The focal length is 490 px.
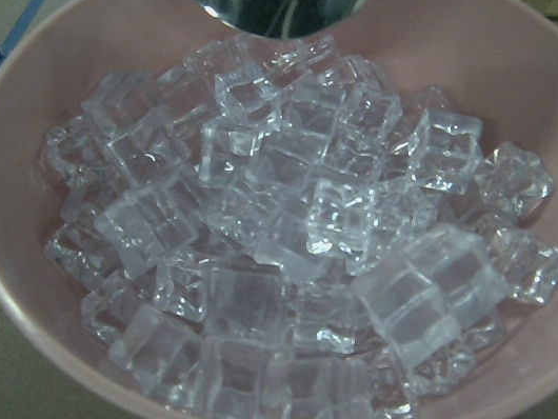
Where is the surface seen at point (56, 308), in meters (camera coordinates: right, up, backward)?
(-0.067, -0.030, -0.144)

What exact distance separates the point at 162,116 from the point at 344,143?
0.077m

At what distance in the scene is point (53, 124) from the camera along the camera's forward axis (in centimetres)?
18.6

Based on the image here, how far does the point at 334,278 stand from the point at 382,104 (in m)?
0.083

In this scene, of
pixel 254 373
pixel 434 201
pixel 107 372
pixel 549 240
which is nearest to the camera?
pixel 107 372

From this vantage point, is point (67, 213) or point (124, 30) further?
point (124, 30)

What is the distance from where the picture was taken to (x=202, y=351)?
15.3 centimetres

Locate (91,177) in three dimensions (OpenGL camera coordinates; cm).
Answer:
(-7.2, 1.2, -18.5)

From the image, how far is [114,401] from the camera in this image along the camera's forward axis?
102 mm

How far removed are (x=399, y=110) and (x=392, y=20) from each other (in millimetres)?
39

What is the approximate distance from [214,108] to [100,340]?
0.108 m

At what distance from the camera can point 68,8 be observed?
7.19 inches

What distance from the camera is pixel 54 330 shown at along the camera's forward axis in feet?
0.393

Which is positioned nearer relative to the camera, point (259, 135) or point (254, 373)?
point (254, 373)

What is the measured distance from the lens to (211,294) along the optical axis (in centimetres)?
16.6

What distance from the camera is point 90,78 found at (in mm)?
197

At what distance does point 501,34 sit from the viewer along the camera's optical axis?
0.197m

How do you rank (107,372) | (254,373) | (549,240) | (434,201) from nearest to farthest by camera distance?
(107,372)
(254,373)
(549,240)
(434,201)

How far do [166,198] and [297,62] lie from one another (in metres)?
0.092

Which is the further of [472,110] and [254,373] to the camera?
[472,110]

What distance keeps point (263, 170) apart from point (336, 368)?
0.084m

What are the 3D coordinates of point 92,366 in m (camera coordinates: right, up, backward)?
(-0.044, -0.037, -0.111)

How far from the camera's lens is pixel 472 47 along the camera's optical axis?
0.206m
